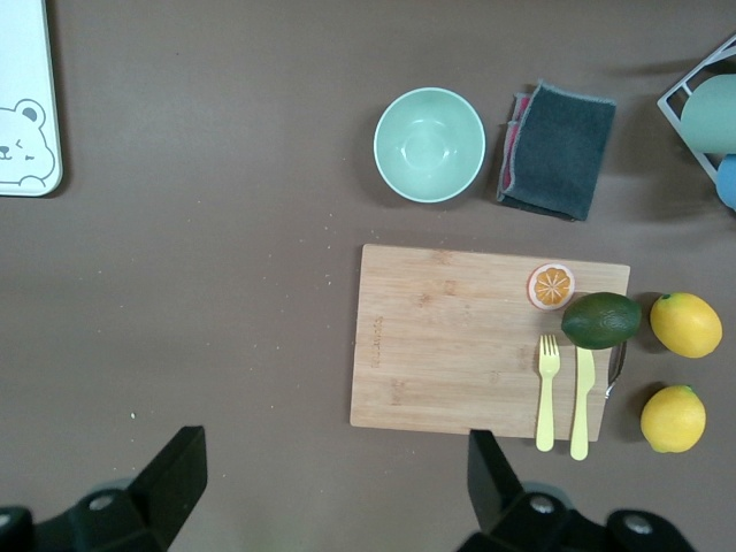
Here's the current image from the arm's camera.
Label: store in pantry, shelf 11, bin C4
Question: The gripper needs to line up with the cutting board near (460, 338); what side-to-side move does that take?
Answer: right: 12.7 cm

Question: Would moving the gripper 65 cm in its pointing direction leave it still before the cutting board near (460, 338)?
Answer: no

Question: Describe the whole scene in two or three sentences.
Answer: A light wooden board lies on a grey-brown surface, holding a fork, a knife, a citrus slice and a dark green fruit, with two yellow lemons to its right. Above it are a mint green bowl and a folded dark teal cloth, with part of a white rack at the right edge. A white item with a bear drawing is in the top left corner, and black gripper parts reach in from the bottom.

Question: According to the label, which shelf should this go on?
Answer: Shelf 11

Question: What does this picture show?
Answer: It shows a tabletop seen from above, with a cutting board, fruit, pale yellow cutlery, a mint green bowl and a folded cloth, and black gripper parts along the bottom edge.

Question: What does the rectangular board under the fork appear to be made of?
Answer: It appears to be made of wood or bamboo.

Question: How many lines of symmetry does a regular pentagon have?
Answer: A regular pentagon has five lines of symmetry.

